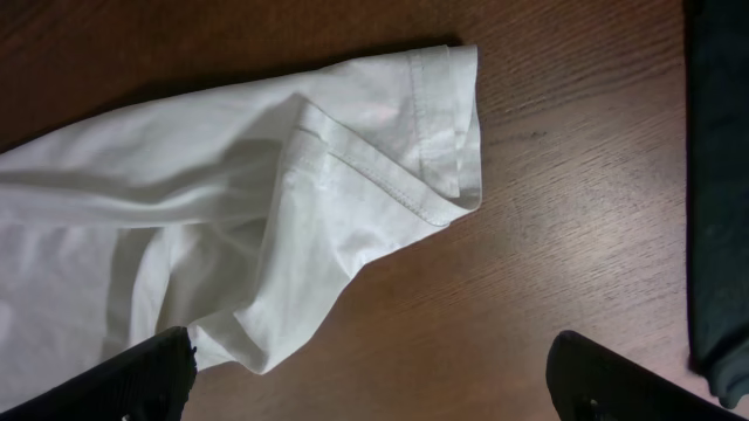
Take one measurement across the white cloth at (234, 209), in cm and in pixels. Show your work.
Actual span ≈ 16.7 cm
Opposite edges: (216, 89), (259, 372)
Apparent span = √((259 − 216)² + (372 − 89)²) = 286 px
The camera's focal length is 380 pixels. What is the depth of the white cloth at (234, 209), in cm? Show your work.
Depth = focal length × actual span / apparent span = 380 × 16.7 / 286 = 22.2 cm
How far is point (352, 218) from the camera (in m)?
0.23
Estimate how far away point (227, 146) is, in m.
0.22
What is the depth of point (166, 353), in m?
0.08
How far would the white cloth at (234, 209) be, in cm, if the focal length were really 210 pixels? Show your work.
Depth = focal length × actual span / apparent span = 210 × 16.7 / 286 = 12.3 cm
